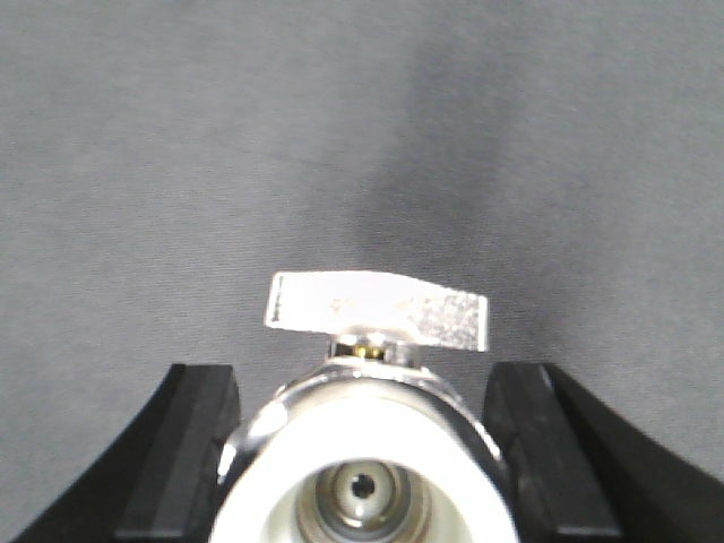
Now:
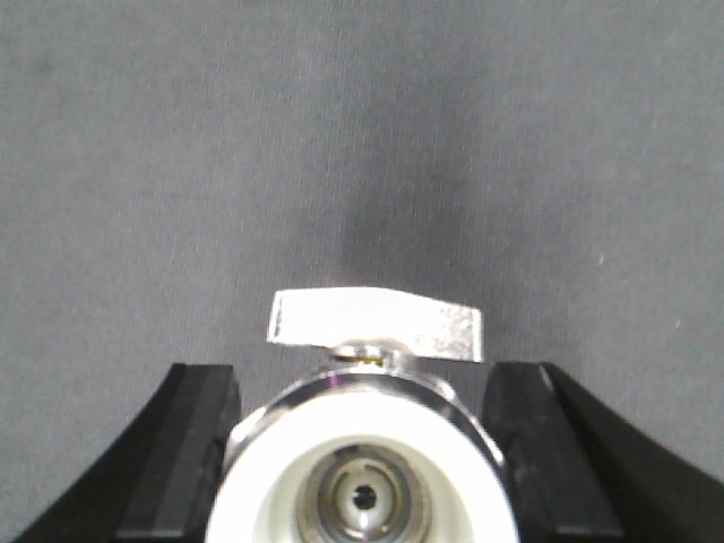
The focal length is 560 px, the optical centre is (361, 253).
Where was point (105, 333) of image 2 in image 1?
[227, 283]
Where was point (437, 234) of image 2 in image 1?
[584, 238]
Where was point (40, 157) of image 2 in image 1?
[180, 91]
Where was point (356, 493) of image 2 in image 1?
moved
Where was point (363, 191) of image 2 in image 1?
[511, 180]
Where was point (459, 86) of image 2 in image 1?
[631, 82]
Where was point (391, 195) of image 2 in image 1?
[541, 188]
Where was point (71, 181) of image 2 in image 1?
[210, 122]
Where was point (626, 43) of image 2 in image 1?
out of view
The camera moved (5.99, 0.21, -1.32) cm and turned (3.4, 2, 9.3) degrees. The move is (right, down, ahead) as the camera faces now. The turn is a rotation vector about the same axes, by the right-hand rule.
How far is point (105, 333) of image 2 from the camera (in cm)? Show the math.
In image 1: (227, 283)
Lens distortion: small
Corrected for the turn = (227, 283) rotated by (-3.4, -2, -9.3) degrees = (215, 340)
Shift in x = 215 - 105 = 110 px
Pixels from centre = 215 - 361 = -146 px
Depth = (focal length · move right - pixels from centre · move ahead) / shift = (560 · 5.99 - (-146) · (-1.32)) / 110 = (3354.4 - 192.72) / 110 = 3161.68 / 110 = 28.7 cm
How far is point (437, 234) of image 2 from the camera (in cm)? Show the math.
In image 1: (584, 238)
Lens distortion: small
Corrected for the turn = (584, 238) rotated by (-3.4, -2, -9.3) degrees = (559, 237)
Shift in x = 559 - 437 = 122 px
Pixels from centre = 559 - 361 = 198 px
Depth = (focal length · move right - pixels from centre · move ahead) / shift = (560 · 5.99 - 198 · (-1.32)) / 122 = (3354.4 - (-261.36)) / 122 = 3615.76 / 122 = 29.6 cm
